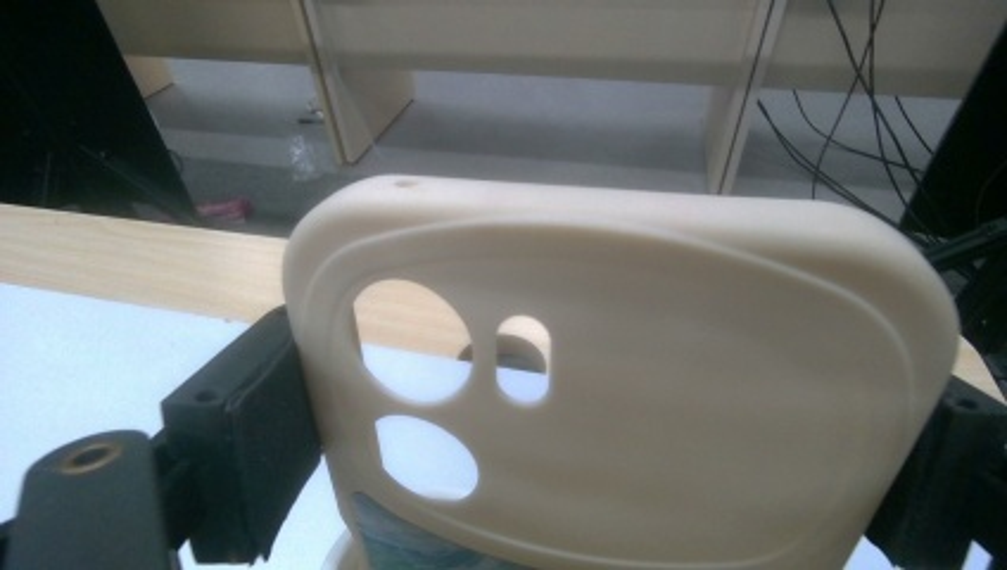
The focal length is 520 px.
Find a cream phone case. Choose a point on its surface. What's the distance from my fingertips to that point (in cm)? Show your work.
Where the fingertips would meet: pixel (544, 315), depth ≈ 11.2 cm
Cream phone case: pixel (663, 393), depth ≈ 6.7 cm
Ahead = object depth - fingertip depth = 6.7 - 11.2 = -4.5 cm
Right of the fingertips ≈ 1.2 cm
Down from the fingertips ≈ 0.7 cm
Distance = √(ahead² + right² + down²) = √((-4.5)² + 1.2² + 0.7²) = 4.7 cm
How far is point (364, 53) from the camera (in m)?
1.474
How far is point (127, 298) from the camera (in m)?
0.332
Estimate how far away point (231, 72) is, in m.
2.371
